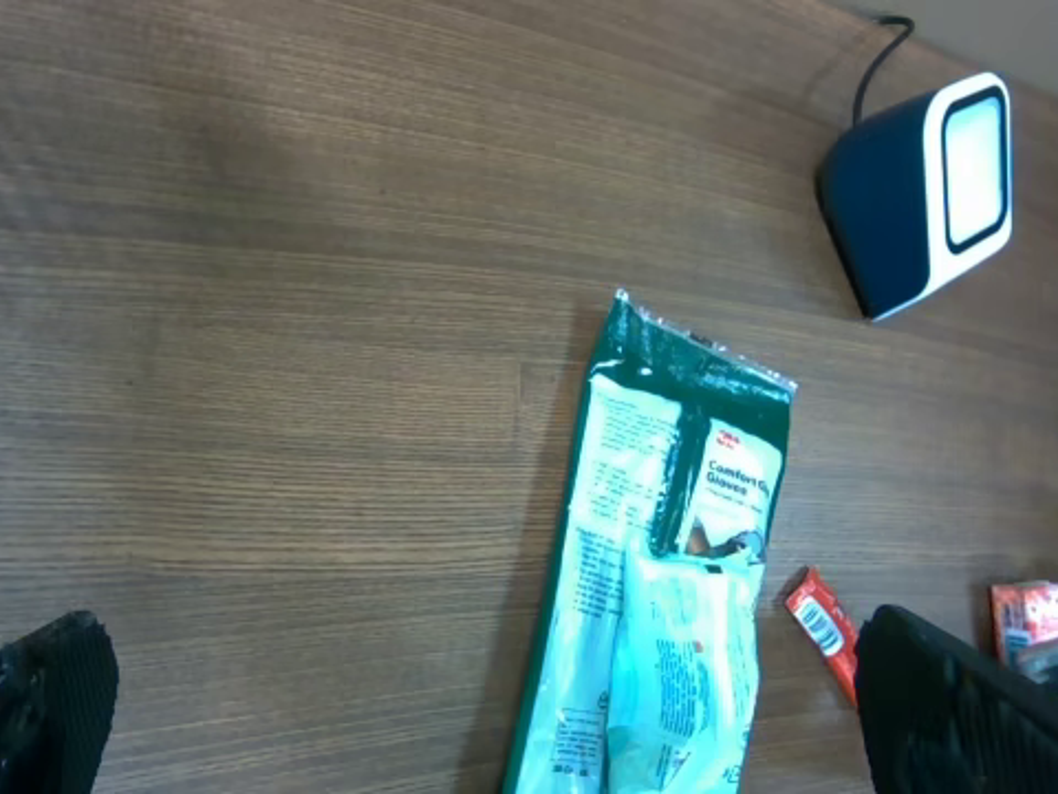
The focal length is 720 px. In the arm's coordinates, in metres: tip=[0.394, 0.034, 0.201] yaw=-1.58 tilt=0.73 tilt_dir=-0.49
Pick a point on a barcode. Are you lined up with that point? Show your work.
Barcode: at (821, 627)
Going straight down, the gripper lands at: (279, 567)
Gap right in the picture ~ 0.297 m
Gap up in the picture ~ -0.036 m
Picture right, in the arm's axes = (cos(yaw), sin(yaw)) = (cos(-1.58), sin(-1.58)) = (-0.009, -1.000)
Picture up, in the arm's axes = (-sin(yaw), cos(yaw)) = (1.000, -0.009)
Move = gap right * picture right + gap up * picture up = 0.297 * (-0.009, -1.000) + (-0.036) * (1.000, -0.009) = (-0.039, -0.297) m
New position = tip + move = (0.394, 0.034) + (-0.039, -0.297) = (0.355, -0.263) m
Distance to move = sqrt((-0.039)**2 + (-0.297)**2) = 0.300 m
Lined up (within 0.02 m)? 0.300 >= 0.02, so no
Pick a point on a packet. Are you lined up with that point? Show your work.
Packet: at (644, 662)
Going straight down, the gripper lands at: (279, 567)
Gap right in the picture ~ 0.155 m
Gap up in the picture ~ -0.041 m
Picture right, in the arm's axes = (cos(yaw), sin(yaw)) = (cos(-1.58), sin(-1.58)) = (-0.009, -1.000)
Picture up, in the arm's axes = (-sin(yaw), cos(yaw)) = (1.000, -0.009)
Move = gap right * picture right + gap up * picture up = 0.155 * (-0.009, -1.000) + (-0.041) * (1.000, -0.009) = (-0.042, -0.155) m
New position = tip + move = (0.394, 0.034) + (-0.042, -0.155) = (0.352, -0.121) m
Distance to move = sqrt((-0.042)**2 + (-0.155)**2) = 0.161 m
Lined up (within 0.02 m)? 0.161 >= 0.02, so no
